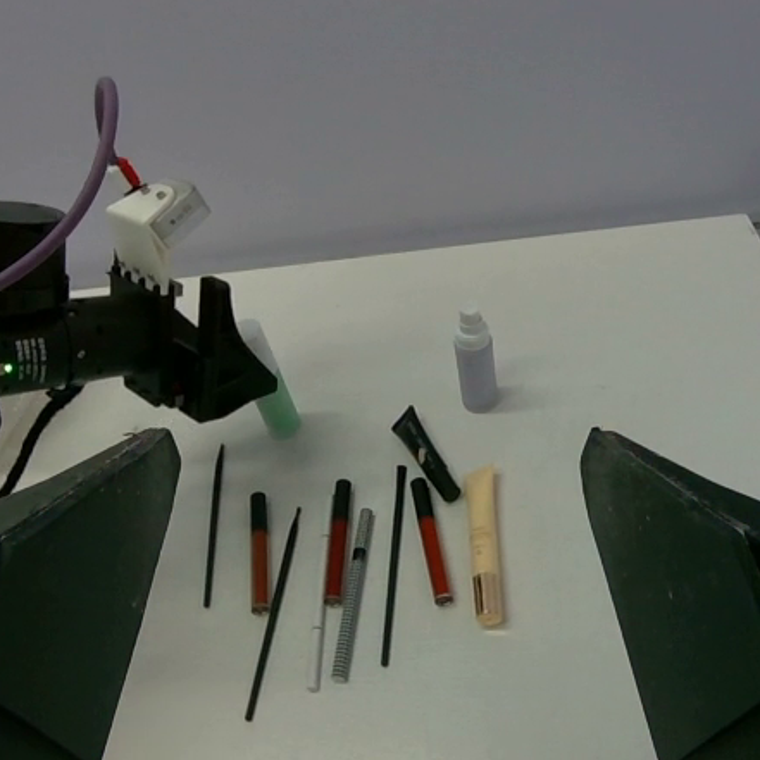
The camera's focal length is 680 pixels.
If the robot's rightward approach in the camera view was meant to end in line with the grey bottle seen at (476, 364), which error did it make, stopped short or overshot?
stopped short
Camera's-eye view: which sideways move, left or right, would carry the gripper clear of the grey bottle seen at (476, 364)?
left
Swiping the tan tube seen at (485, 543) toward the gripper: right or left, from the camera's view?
left
